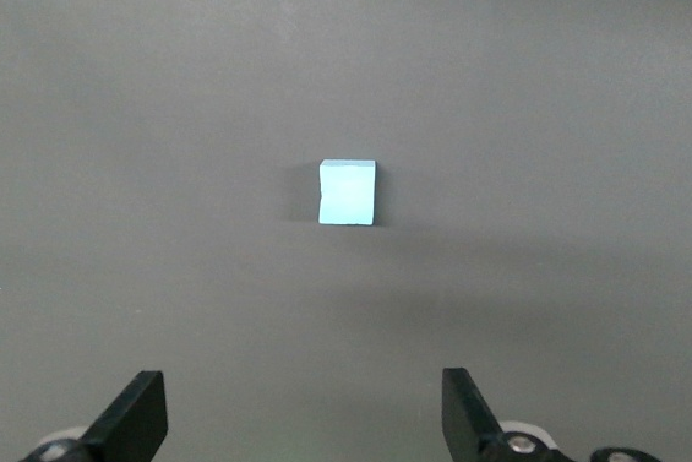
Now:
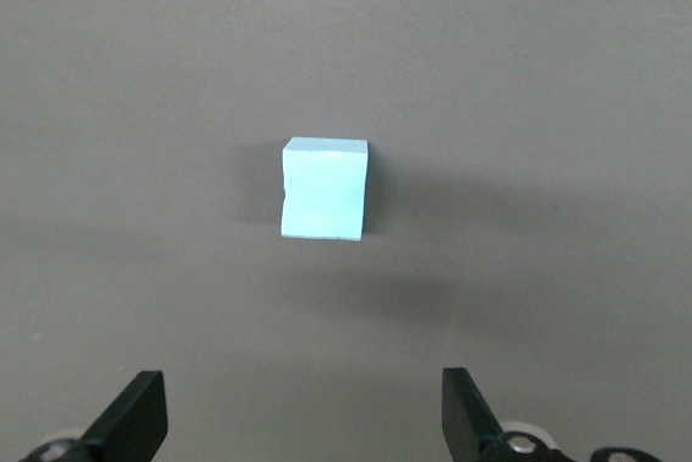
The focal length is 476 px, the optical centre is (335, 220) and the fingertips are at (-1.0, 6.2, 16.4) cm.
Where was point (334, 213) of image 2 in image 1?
[353, 207]
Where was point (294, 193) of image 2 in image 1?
[327, 194]
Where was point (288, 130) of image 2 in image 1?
[322, 155]
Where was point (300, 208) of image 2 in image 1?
[331, 205]
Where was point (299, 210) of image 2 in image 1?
[330, 206]
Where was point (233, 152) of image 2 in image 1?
[282, 171]
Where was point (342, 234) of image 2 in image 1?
[359, 222]
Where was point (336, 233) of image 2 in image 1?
[355, 221]
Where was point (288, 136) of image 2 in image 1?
[321, 159]
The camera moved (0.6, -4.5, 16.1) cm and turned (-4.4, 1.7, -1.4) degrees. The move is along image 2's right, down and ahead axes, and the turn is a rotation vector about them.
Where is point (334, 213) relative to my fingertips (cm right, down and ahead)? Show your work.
Same point in image 1: (353, 207)
Lens distortion: small
With the camera's turn undone = (353, 207) rotated by (4.4, -1.7, 1.4) degrees = (340, 171)
Parallax in y = 171 - 213 = -42 px
Pixels from centre = 171 - 220 = -49 px
Depth = (focal length · move down - pixels from centre · move ahead) / parallax = (476 · (-4.5) - (-49) · 16.1) / (-42) = (-2142 - (-788.9)) / (-42) = -1353.1 / (-42) = 32.2 cm
Right of the camera = (x - centre x) · depth / focal length = (334 - 335) · 32.2 / 476 = -0.1 cm
Down from the camera = (y - centre y) · depth / focal length = (213 - 220) · 32.2 / 476 = -0.5 cm
Offset = (right, down, depth) - fingertips = (-0.1, -0.5, 32.2) - (-1.0, 6.2, 16.4) = (0.9, -6.7, 15.8) cm
Between the fingers? no
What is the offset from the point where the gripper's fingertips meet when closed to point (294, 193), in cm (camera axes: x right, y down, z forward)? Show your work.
Same point in image 1: (327, 194)
Lens distortion: small
With the camera's turn undone = (327, 194) rotated by (4.4, -1.7, 1.4) degrees = (314, 157)
Parallax in y = 157 - 193 = -36 px
Pixels from centre = 157 - 220 = -63 px
Depth = (focal length · move down - pixels from centre · move ahead) / parallax = (476 · (-4.5) - (-63) · 16.1) / (-36) = (-2142 - (-1014.3)) / (-36) = -1127.7 / (-36) = 31.3 cm
Right of the camera = (x - centre x) · depth / focal length = (294 - 335) · 31.3 / 476 = -2.7 cm
Down from the camera = (y - centre y) · depth / focal length = (193 - 220) · 31.3 / 476 = -1.8 cm
Offset = (right, down, depth) - fingertips = (-2.7, -1.8, 31.3) - (-1.0, 6.2, 16.4) = (-1.7, -8.0, 14.9) cm
Between the fingers? no
